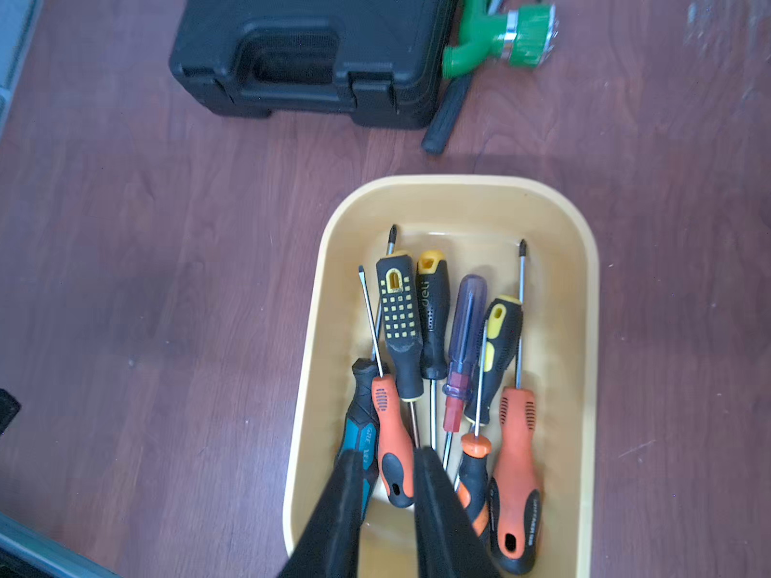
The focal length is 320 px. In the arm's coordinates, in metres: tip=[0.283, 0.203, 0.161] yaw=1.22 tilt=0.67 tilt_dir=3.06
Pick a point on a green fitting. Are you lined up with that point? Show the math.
Green fitting: at (509, 35)
Spot straight below the gripper: (435, 396)
Gap right in the image ≈ 0.063 m
Gap up in the image ≈ 0.255 m
Image right, in the arm's axes = (cos(yaw), sin(yaw)) = (cos(1.22), sin(1.22)) = (0.344, 0.939)
Image up, in the arm's axes = (-sin(yaw), cos(yaw)) = (-0.939, 0.344)
Move = gap right × image right + gap up × image up = 0.063 × (0.344, 0.939) + 0.255 × (-0.939, 0.344) = (-0.218, 0.147) m
New position = tip + move = (0.283, 0.203) + (-0.218, 0.147) = (0.065, 0.350) m
Distance to move = √((-0.218)² + 0.147²) = 0.263 m
Lined up (within 0.02 m)? 0.263 ≥ 0.02, so no
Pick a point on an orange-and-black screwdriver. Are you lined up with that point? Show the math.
Orange-and-black screwdriver: at (388, 415)
Spot straight below the gripper: (435, 396)
Gap right in the image ≈ -0.031 m
Gap up in the image ≈ -0.010 m
Image right, in the arm's axes = (cos(yaw), sin(yaw)) = (cos(1.22), sin(1.22)) = (0.344, 0.939)
Image up, in the arm's axes = (-sin(yaw), cos(yaw)) = (-0.939, 0.344)
Move = gap right × image right + gap up × image up = -0.031 × (0.344, 0.939) + (-0.010) × (-0.939, 0.344) = (-0.001, -0.033) m
New position = tip + move = (0.283, 0.203) + (-0.001, -0.033) = (0.282, 0.170) m
Distance to move = √((-0.001)² + (-0.033)²) = 0.033 m
Lined up (within 0.02 m)? 0.033 ≥ 0.02, so no
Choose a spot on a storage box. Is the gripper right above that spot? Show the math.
Storage box: at (459, 192)
Spot straight below the gripper: (435, 396)
Gap right in the image ≈ 0.021 m
Gap up in the image ≈ 0.126 m
Image right, in the arm's axes = (cos(yaw), sin(yaw)) = (cos(1.22), sin(1.22)) = (0.344, 0.939)
Image up, in the arm's axes = (-sin(yaw), cos(yaw)) = (-0.939, 0.344)
Move = gap right × image right + gap up × image up = 0.021 × (0.344, 0.939) + 0.126 × (-0.939, 0.344) = (-0.111, 0.063) m
New position = tip + move = (0.283, 0.203) + (-0.111, 0.063) = (0.172, 0.266) m
Distance to move = √((-0.111)² + 0.063²) = 0.128 m
Lined up (within 0.02 m)? 0.128 ≥ 0.02, so no
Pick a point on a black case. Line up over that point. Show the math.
Black case: at (303, 64)
Spot straight below the gripper: (435, 396)
Gap right in the image ≈ -0.111 m
Gap up in the image ≈ 0.264 m
Image right, in the arm's axes = (cos(yaw), sin(yaw)) = (cos(1.22), sin(1.22)) = (0.344, 0.939)
Image up, in the arm's axes = (-sin(yaw), cos(yaw)) = (-0.939, 0.344)
Move = gap right × image right + gap up × image up = -0.111 × (0.344, 0.939) + 0.264 × (-0.939, 0.344) = (-0.286, -0.013) m
New position = tip + move = (0.283, 0.203) + (-0.286, -0.013) = (-0.003, 0.190) m
Distance to move = √((-0.286)² + (-0.013)²) = 0.286 m
Lined up before moving (within 0.02 m)? 0.286 ≥ 0.02, so no
